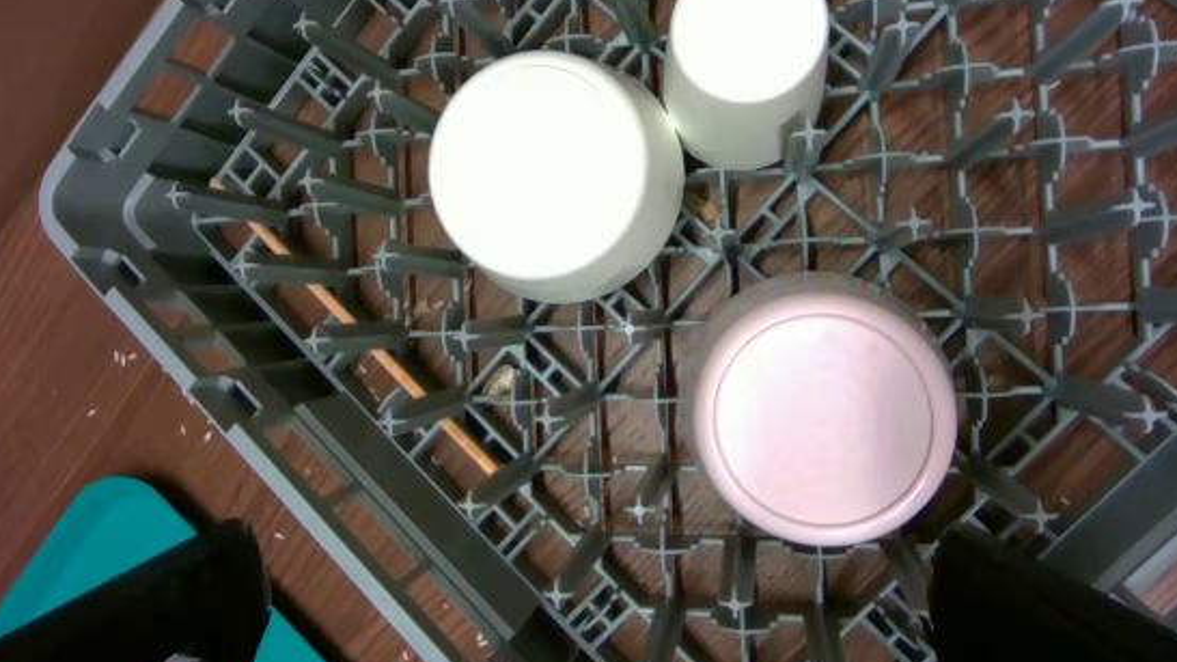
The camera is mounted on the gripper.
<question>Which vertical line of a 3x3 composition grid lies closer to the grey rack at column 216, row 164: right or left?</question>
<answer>left</answer>
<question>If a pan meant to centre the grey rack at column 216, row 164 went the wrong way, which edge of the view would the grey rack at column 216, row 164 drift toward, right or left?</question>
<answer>left</answer>
